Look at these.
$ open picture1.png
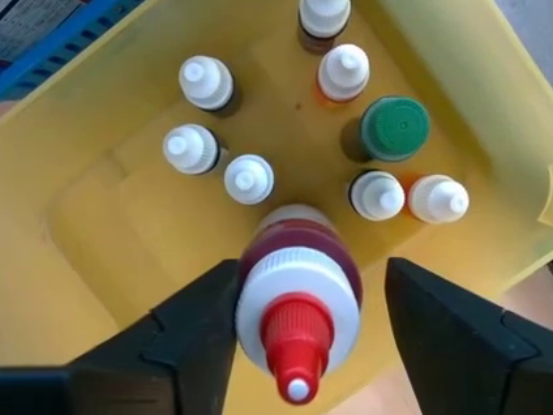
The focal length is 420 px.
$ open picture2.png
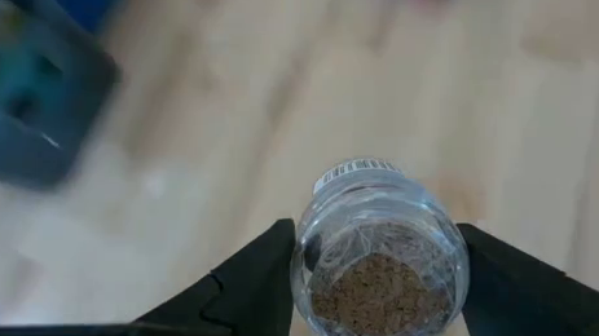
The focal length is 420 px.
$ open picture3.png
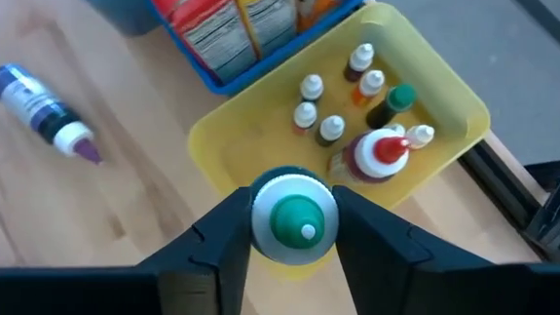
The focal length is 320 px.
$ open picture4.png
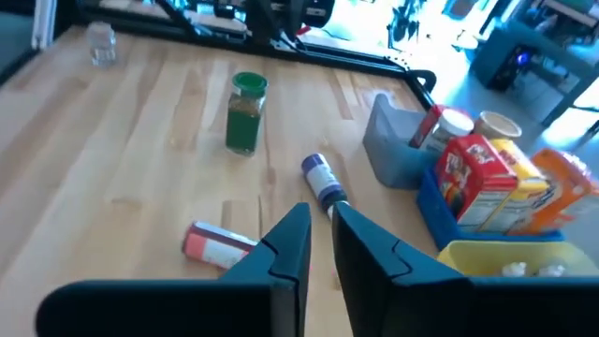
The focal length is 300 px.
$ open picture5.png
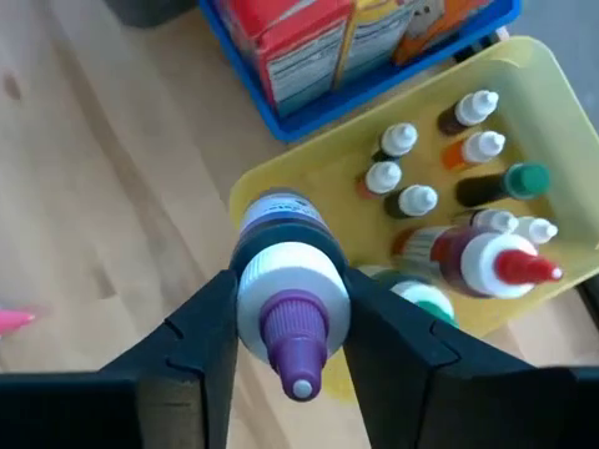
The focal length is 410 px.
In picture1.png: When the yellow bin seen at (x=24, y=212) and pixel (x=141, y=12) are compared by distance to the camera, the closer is pixel (x=141, y=12).
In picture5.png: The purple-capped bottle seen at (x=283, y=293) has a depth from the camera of 87 millimeters.
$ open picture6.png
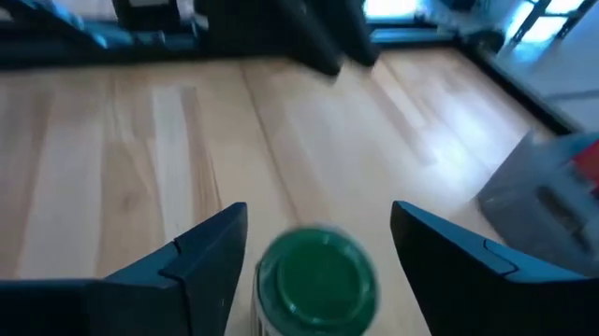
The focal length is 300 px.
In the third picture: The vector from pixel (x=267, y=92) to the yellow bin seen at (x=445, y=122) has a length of 147 millimeters.
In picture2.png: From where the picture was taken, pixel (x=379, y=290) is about 86 millimeters away.
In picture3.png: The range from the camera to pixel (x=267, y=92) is 244 millimeters.
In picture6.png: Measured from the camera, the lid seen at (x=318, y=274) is 108 millimeters away.
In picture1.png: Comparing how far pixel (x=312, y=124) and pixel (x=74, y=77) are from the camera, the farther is pixel (x=312, y=124).
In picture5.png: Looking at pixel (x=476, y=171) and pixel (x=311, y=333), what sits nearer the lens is pixel (x=311, y=333).
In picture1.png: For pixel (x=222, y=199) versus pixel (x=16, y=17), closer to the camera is pixel (x=16, y=17).
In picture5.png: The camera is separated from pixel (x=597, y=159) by 227 millimeters.
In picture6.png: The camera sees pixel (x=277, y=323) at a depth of 99 millimeters.
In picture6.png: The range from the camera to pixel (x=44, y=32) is 314 millimeters.
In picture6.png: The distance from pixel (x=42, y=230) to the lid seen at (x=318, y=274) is 208 millimeters.
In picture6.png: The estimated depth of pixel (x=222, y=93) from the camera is 327 millimeters.
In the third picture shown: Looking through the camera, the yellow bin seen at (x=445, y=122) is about 262 millimeters away.
